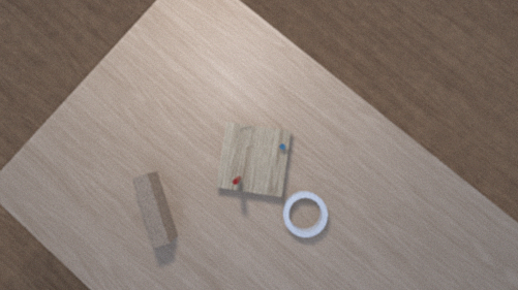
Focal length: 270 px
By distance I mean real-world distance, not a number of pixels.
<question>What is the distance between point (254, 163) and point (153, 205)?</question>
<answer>24 cm</answer>
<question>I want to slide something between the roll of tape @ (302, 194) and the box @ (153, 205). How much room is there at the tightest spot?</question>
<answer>25 cm</answer>
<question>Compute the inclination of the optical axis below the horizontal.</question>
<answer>87°</answer>
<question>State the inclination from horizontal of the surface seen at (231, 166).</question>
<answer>0°</answer>
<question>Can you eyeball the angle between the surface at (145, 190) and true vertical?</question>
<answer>89°</answer>
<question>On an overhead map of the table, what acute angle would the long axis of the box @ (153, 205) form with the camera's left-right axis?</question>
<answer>70°</answer>
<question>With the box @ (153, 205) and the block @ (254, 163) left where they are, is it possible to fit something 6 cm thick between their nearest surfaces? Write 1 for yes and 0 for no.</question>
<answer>1</answer>
